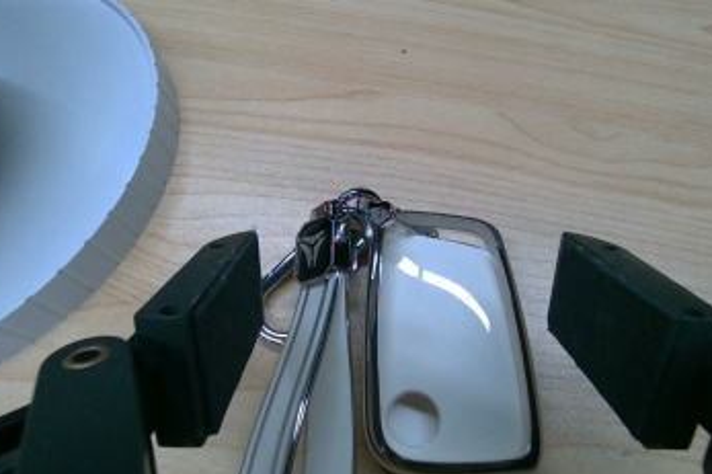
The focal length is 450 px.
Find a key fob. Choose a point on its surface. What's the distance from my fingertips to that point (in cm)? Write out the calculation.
Where the fingertips would meet: at (405, 272), depth ≈ 11.2 cm
Key fob: at (452, 403), depth ≈ 10.4 cm
Ahead = object depth − fingertip depth = 10.4 − 11.2 = -0.8 cm
Right of the fingertips ≈ 1.0 cm
Down from the fingertips ≈ 3.0 cm
Distance = √(ahead² + right² + down²) = √((-0.8)² + 1.0² + 3.0²) = 3.3 cm
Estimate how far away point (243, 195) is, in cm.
14.5
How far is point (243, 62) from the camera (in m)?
0.171
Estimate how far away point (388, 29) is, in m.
0.177
